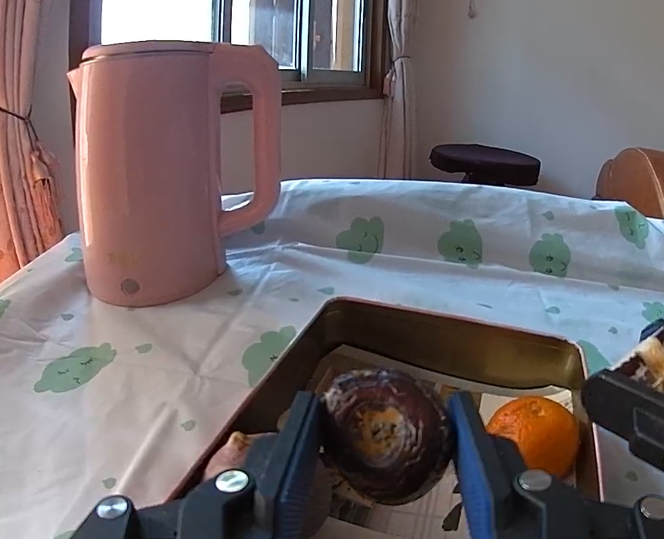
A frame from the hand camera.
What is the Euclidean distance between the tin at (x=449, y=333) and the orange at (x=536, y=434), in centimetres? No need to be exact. Roughly 8 cm in a straight line.
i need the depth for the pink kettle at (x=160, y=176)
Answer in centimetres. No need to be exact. The pink kettle at (x=160, y=176) sits about 30 cm away.
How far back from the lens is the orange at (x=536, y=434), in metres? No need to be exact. The depth is 0.15 m.
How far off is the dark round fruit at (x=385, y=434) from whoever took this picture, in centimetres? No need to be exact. 10 cm or so.
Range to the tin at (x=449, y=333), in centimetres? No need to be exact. Close to 22 cm.
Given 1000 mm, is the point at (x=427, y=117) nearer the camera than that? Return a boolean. False
